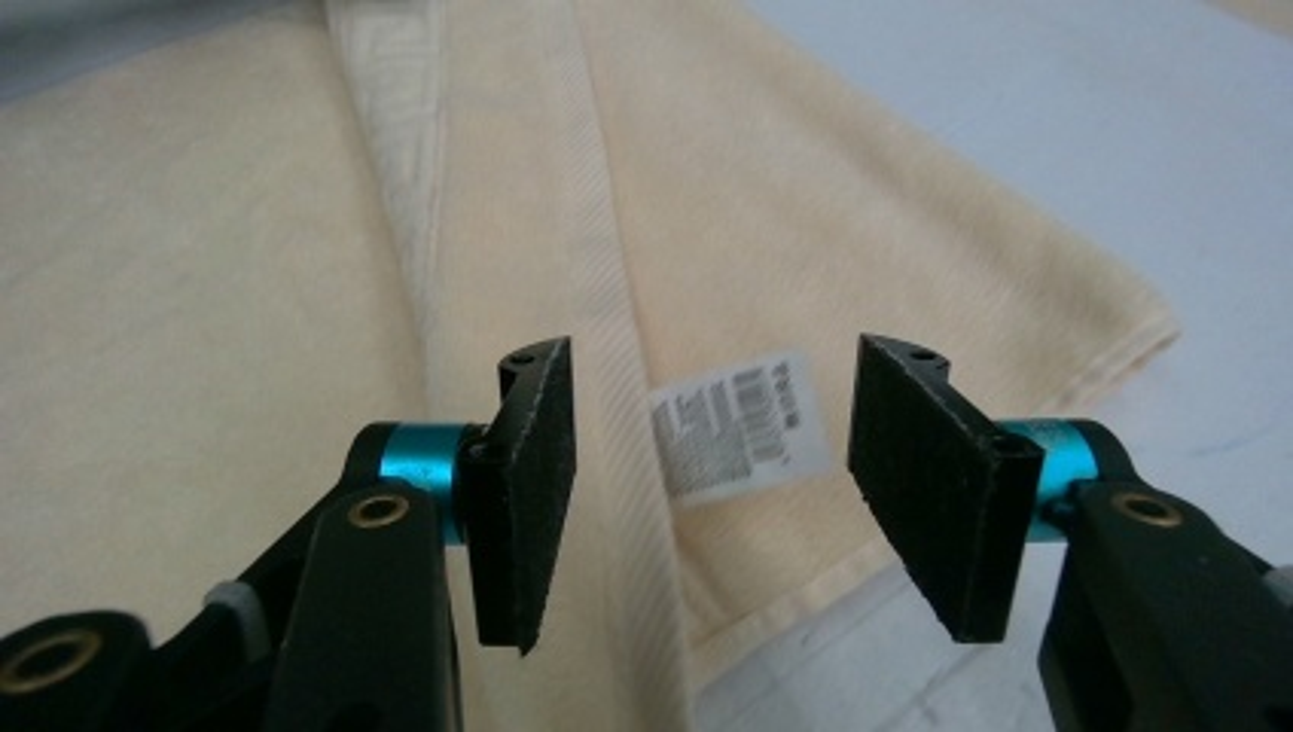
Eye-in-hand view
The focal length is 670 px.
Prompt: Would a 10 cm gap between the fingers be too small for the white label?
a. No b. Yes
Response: a

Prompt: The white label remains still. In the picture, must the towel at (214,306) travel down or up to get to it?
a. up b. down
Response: b

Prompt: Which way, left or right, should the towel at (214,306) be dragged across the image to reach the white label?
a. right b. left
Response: a

